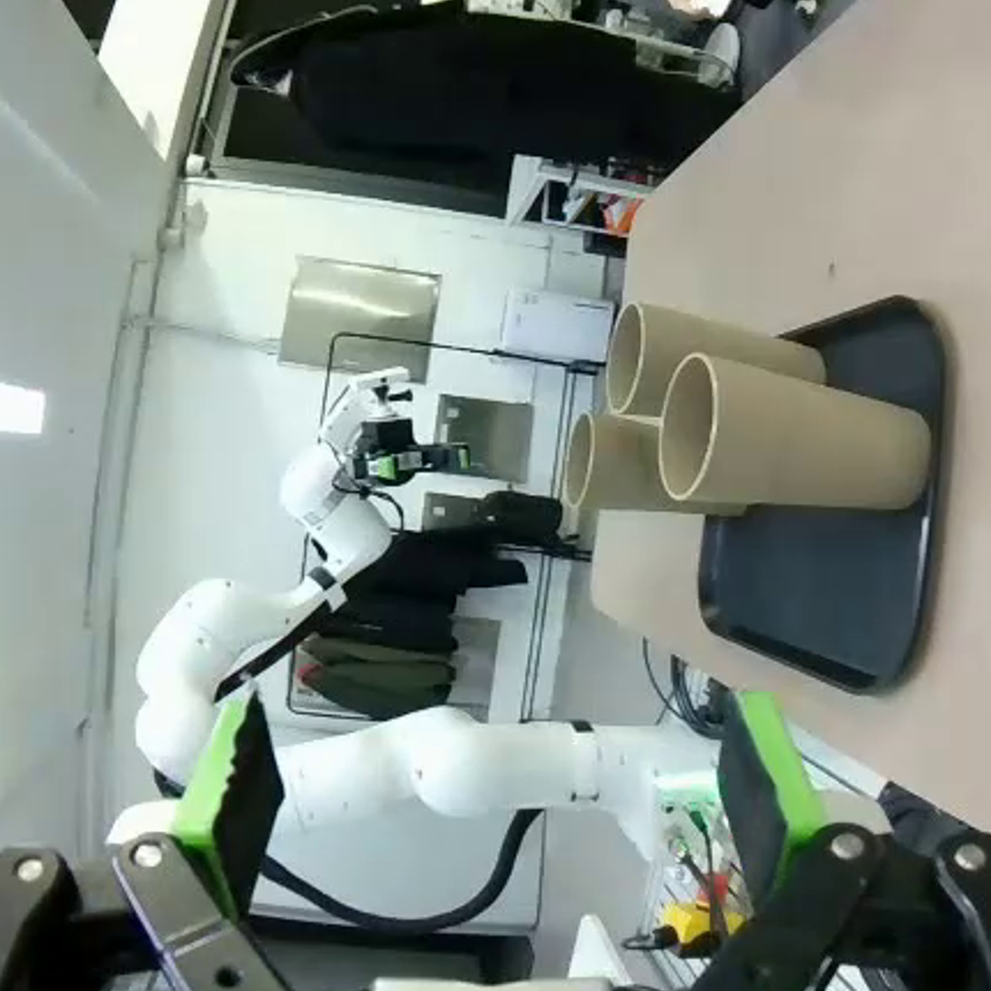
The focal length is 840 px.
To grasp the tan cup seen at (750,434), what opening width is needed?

72 mm.

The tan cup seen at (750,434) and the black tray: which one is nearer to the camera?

The tan cup.

